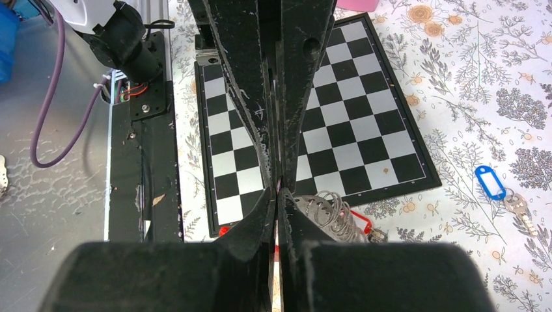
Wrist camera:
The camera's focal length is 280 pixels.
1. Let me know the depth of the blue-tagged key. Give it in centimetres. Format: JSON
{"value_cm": 37.0}
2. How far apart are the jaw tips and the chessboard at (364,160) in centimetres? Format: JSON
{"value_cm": 26.8}
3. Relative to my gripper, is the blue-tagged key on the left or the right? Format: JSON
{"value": "right"}
